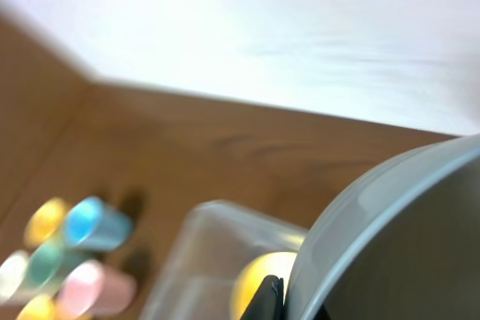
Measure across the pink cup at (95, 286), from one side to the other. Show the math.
True span ≈ 8.6 cm
Edges: (93, 260), (98, 316)
Span in pixels = √((98 − 93)² + (316 − 260)²) = 56 px
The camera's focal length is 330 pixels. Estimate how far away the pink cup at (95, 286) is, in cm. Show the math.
Depth = focal length × true span / span in pixels = 330 × 8.6 / 56 = 50.7 cm
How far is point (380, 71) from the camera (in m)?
0.385
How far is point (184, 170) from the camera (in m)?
0.634
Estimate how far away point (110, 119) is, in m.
0.795
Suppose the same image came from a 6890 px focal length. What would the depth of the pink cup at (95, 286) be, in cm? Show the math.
Depth = focal length × true span / span in pixels = 6890 × 8.6 / 56 = 1058.1 cm
